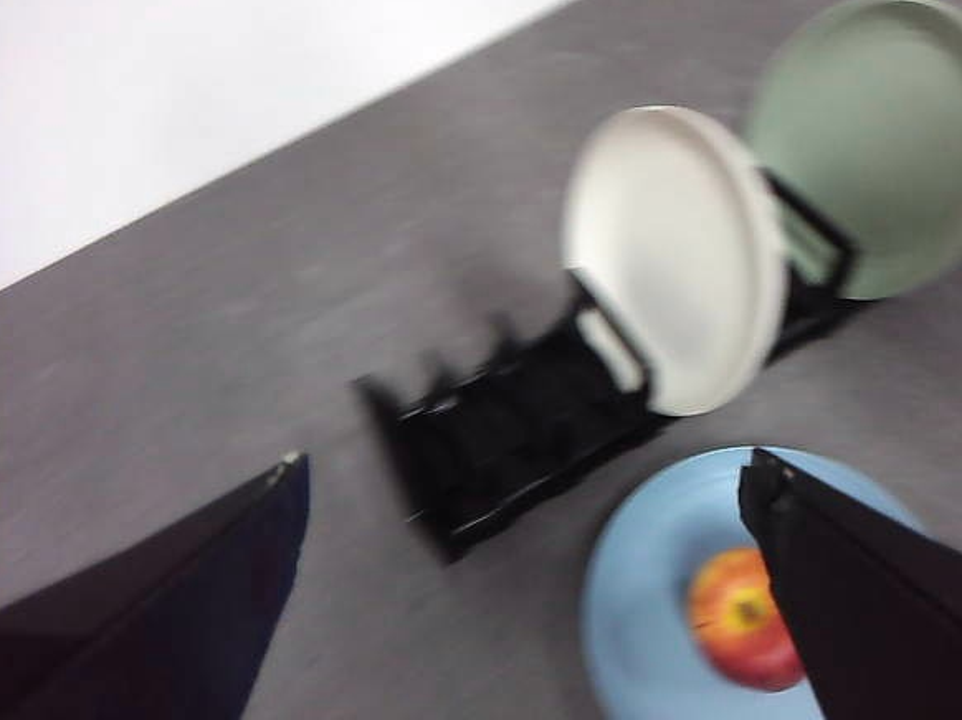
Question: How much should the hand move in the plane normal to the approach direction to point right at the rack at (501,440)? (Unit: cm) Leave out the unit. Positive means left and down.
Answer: 2, 19

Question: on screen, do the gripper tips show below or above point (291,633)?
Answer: above

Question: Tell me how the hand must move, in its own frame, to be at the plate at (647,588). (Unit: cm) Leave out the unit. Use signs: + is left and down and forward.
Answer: -7, 24, 26

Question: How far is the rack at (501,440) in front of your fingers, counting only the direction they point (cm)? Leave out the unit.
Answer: 36

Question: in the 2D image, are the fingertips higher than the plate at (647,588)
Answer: yes

